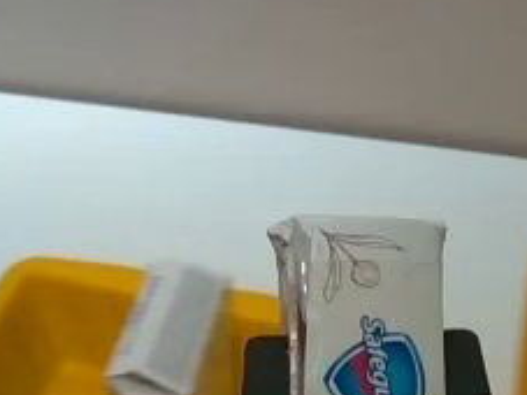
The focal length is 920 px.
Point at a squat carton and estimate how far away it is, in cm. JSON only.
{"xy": [363, 277], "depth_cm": 16.3}
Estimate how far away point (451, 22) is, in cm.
52.4
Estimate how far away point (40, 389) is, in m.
0.45
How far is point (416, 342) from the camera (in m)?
0.16
